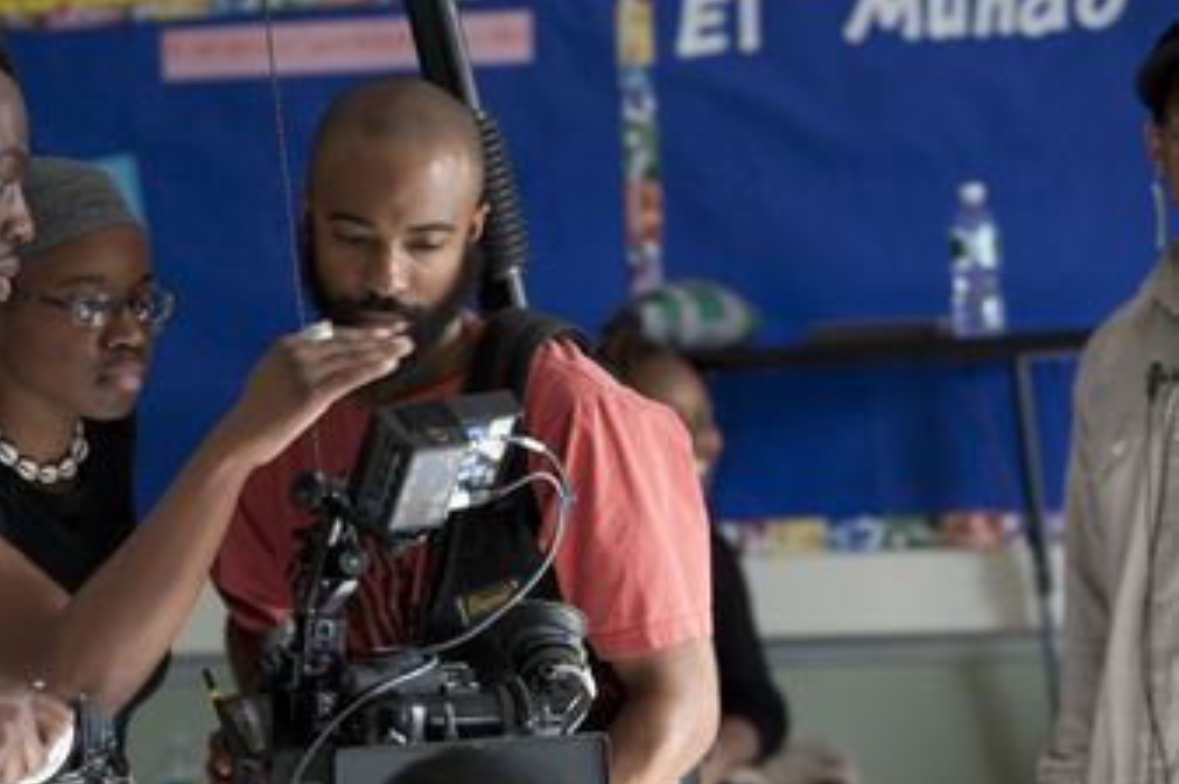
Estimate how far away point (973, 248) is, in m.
6.416
